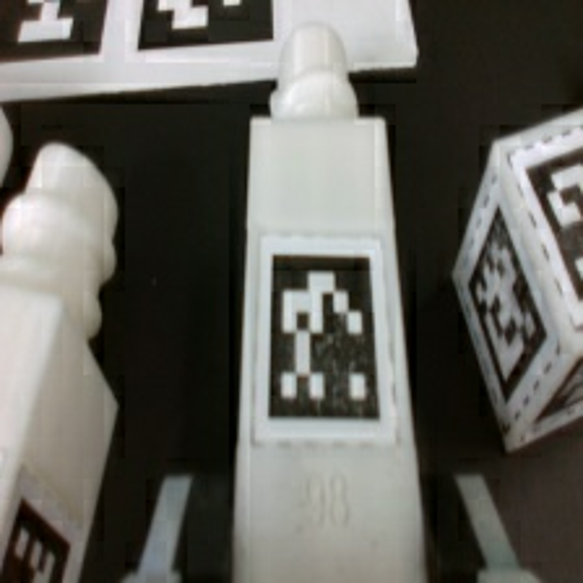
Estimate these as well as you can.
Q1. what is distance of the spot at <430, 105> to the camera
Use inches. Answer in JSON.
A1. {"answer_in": 5.5}

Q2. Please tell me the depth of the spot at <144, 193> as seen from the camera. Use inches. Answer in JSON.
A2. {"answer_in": 5.0}

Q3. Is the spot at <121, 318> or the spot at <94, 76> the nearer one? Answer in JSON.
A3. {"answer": "spot at <121, 318>"}

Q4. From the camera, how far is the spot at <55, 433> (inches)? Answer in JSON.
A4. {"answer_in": 3.1}

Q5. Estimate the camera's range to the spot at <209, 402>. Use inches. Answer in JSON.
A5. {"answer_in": 4.2}

